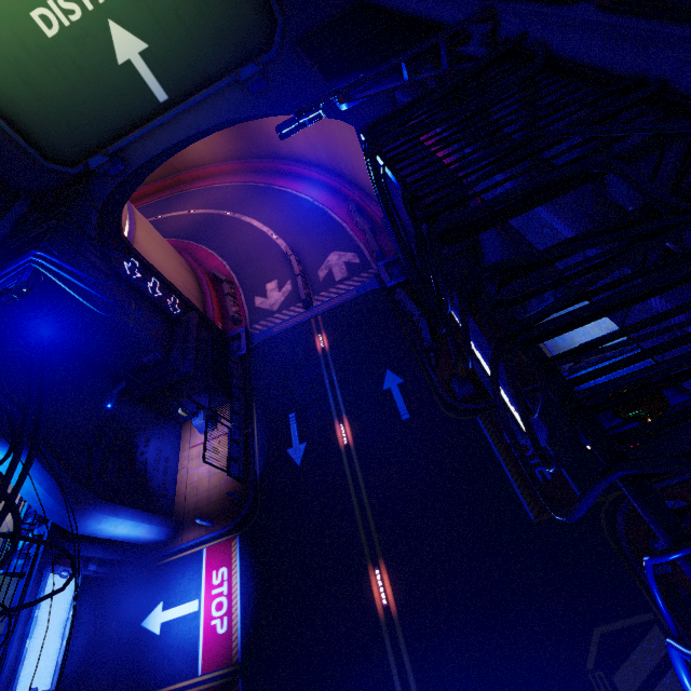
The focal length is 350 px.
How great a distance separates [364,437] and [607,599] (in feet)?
31.5

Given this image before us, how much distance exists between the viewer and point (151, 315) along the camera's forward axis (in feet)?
57.2

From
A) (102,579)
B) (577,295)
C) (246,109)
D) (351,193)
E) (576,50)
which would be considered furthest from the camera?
(351,193)

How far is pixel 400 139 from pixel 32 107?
10696 millimetres

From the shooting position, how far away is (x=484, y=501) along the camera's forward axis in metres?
12.9

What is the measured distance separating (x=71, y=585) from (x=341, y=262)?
21247 mm

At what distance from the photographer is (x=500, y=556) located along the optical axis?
1178 centimetres

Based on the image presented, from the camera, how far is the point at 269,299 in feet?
81.7

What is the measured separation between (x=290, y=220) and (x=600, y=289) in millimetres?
30697

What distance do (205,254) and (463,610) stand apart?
32.0 metres

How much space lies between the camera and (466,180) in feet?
27.0

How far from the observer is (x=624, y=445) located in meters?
11.6

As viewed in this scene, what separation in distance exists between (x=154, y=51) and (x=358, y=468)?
15.5 meters

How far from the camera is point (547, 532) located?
1167cm

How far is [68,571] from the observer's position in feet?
43.9

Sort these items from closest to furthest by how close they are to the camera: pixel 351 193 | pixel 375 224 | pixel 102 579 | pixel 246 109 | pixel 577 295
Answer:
pixel 577 295
pixel 246 109
pixel 102 579
pixel 375 224
pixel 351 193

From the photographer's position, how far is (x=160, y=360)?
17219mm

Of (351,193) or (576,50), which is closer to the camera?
(576,50)

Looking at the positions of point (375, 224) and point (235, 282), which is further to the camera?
point (235, 282)

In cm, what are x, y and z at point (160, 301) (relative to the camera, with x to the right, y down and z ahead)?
(-971, -229, 1812)

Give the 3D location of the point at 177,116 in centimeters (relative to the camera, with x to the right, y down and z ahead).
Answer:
(-499, -682, 1027)

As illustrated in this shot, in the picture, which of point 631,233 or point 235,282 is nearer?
point 631,233

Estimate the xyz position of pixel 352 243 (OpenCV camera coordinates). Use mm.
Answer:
(508, -7392, 25031)
